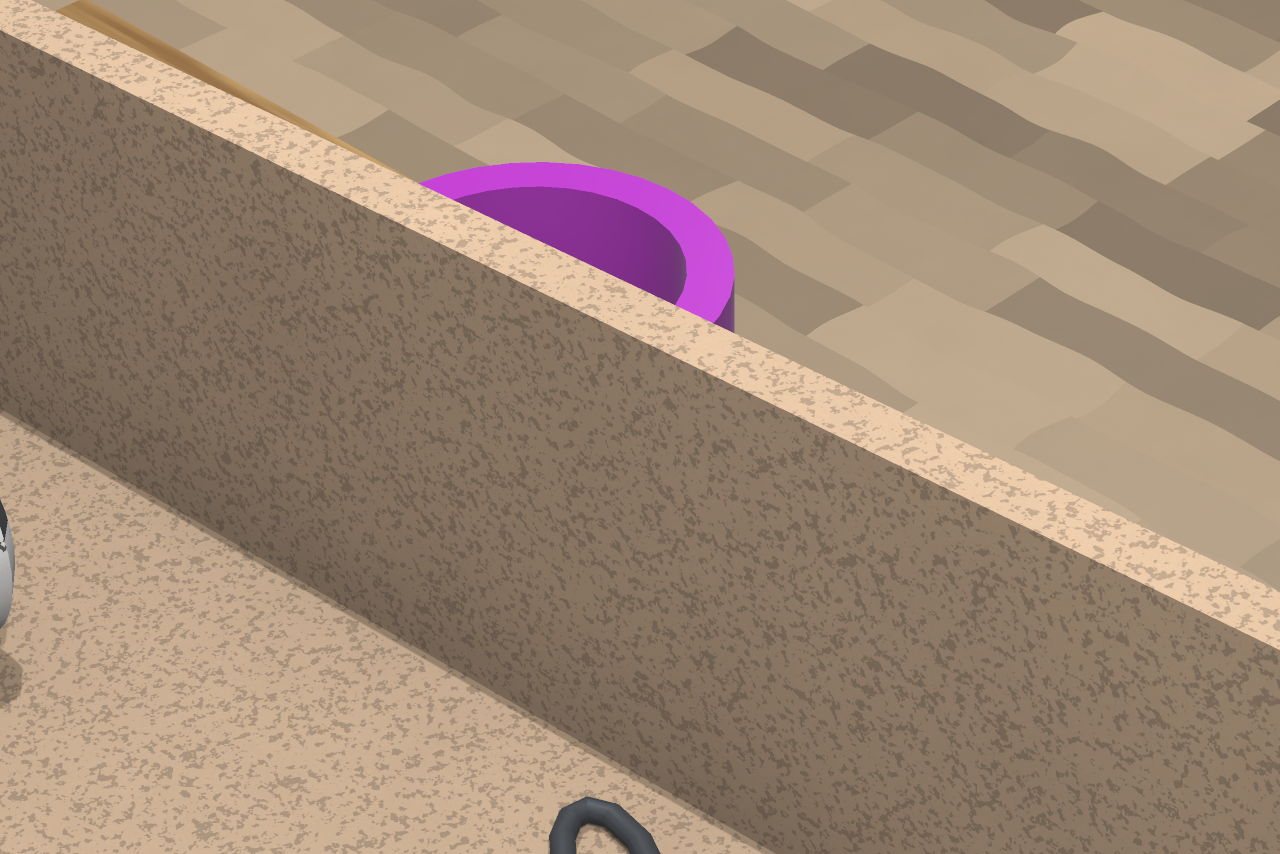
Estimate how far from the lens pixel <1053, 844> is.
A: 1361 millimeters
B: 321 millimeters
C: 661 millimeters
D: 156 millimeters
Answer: C
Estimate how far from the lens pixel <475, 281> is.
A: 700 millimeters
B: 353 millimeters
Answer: A
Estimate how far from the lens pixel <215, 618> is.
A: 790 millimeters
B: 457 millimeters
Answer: A
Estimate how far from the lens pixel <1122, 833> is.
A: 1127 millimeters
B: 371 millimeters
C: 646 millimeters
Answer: C
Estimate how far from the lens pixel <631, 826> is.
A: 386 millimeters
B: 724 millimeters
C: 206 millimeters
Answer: B
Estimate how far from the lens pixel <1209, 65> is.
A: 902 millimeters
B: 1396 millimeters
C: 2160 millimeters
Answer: C
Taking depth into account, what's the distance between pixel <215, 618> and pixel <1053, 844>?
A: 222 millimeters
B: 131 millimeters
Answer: A
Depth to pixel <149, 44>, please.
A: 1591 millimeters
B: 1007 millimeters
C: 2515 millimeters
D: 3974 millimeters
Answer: B
